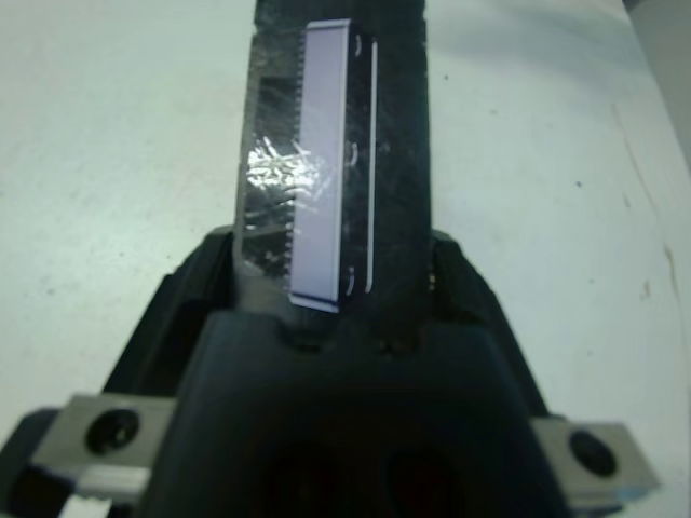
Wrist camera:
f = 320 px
The surface at <479, 200> lies at roughly 16.1 cm from the camera.
The surface at <84, 64> lies at roughly 13.1 cm from the camera.
The surface at <538, 183> lies at roughly 17.7 cm from the camera.
